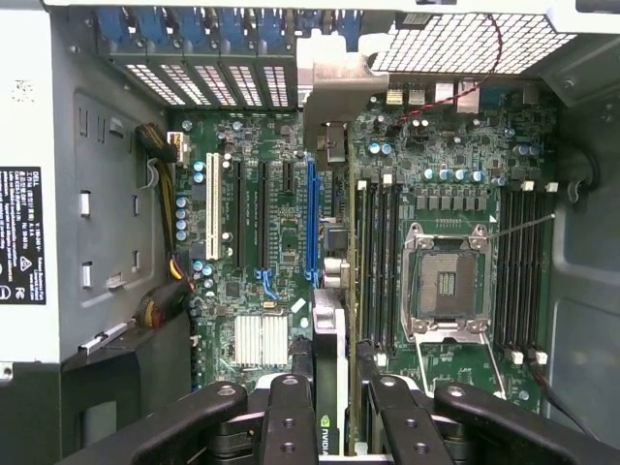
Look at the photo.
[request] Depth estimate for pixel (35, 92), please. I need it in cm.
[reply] around 17.3 cm
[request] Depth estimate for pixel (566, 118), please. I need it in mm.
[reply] around 311 mm
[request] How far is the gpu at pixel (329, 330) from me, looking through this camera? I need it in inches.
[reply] around 5.2 in
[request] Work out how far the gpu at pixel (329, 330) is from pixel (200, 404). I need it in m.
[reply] around 0.053 m
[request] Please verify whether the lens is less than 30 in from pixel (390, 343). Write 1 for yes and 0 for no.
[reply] 1
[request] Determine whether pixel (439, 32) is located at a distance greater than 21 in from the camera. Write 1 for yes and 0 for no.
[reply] 0
